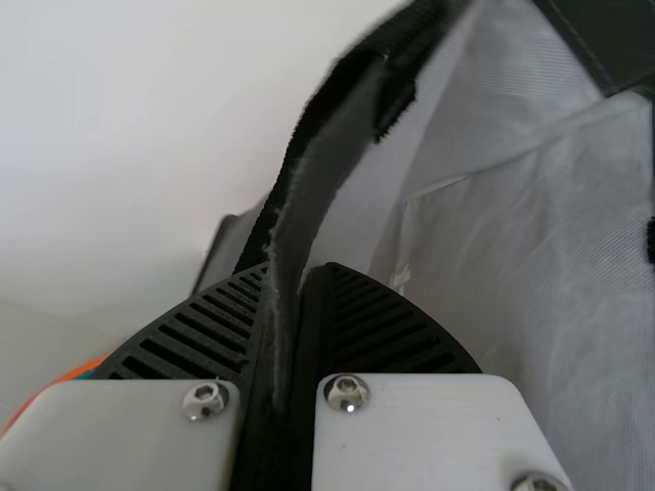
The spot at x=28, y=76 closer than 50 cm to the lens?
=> Yep.
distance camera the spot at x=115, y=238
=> 56.2 cm.
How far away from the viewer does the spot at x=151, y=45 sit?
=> 35.6 cm.
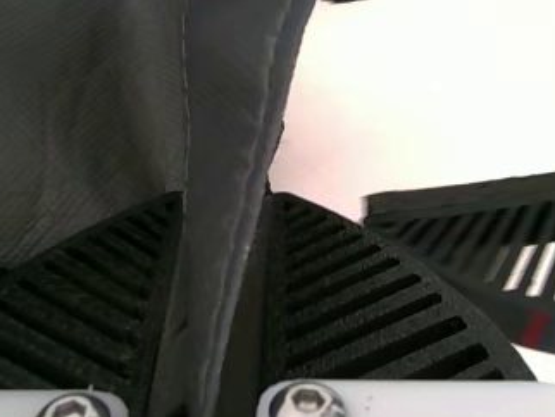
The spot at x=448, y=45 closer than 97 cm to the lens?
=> Yep.
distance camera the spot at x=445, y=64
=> 41.5 cm.
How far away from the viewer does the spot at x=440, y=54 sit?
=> 41.4 cm.
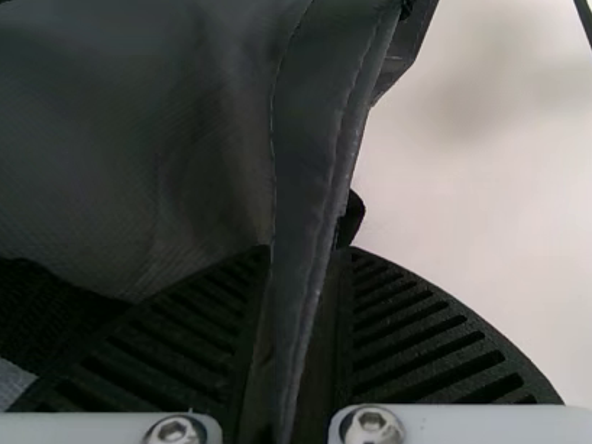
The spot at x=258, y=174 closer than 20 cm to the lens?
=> Nope.
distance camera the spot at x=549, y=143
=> 42.9 cm.
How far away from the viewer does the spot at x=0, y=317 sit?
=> 19.1 cm.
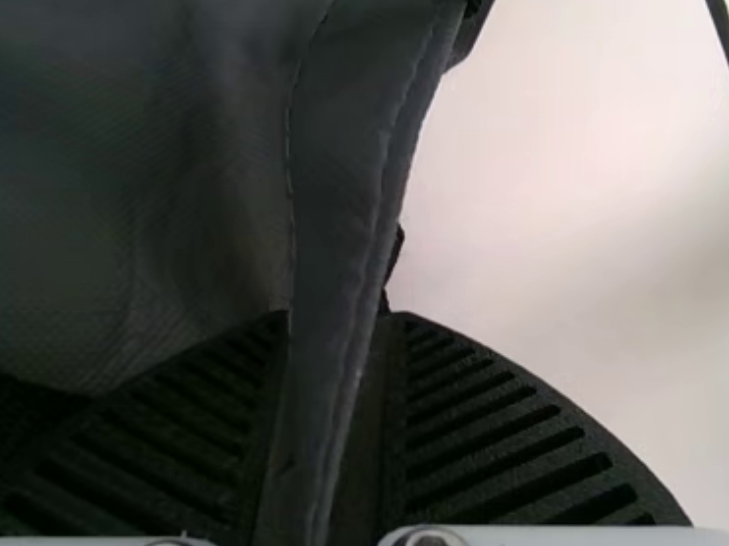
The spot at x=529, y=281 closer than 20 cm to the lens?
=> Nope.
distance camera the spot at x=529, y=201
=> 39.3 cm.
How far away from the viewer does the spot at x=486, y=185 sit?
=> 38.4 cm.
